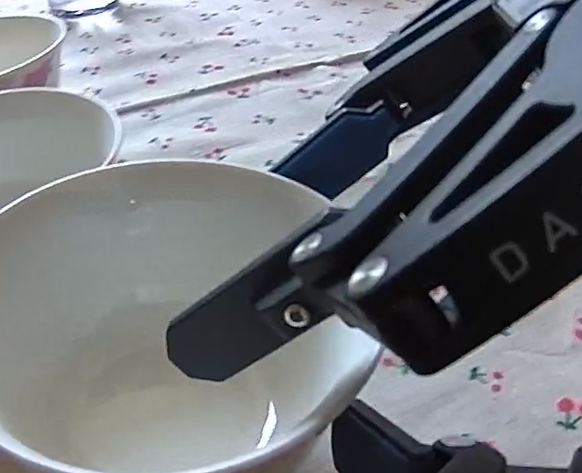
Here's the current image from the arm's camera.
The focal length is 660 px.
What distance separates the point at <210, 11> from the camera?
0.490 m.
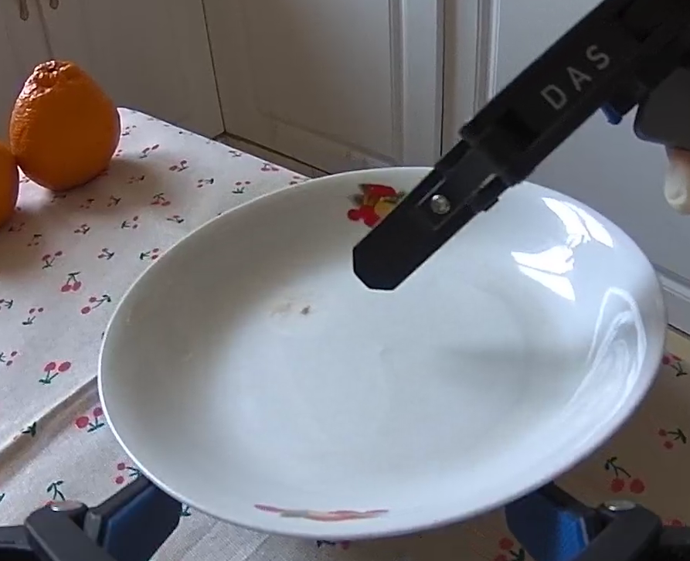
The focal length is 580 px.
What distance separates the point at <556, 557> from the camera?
0.098 m.
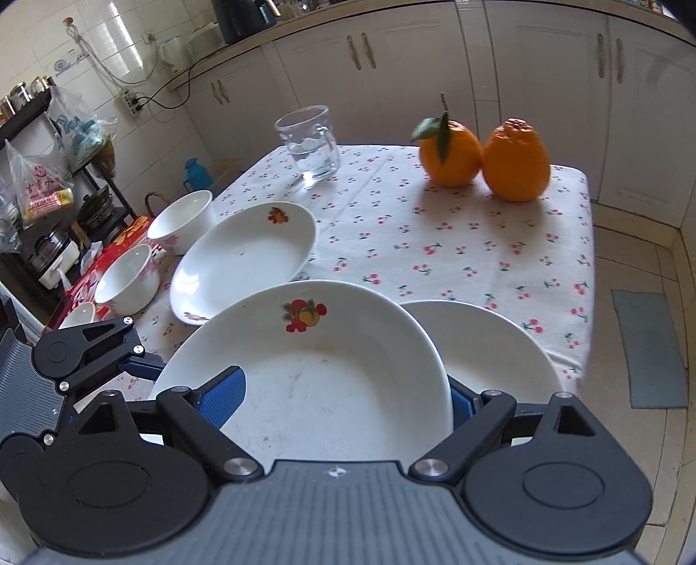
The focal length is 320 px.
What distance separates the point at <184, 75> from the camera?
1.266 m.
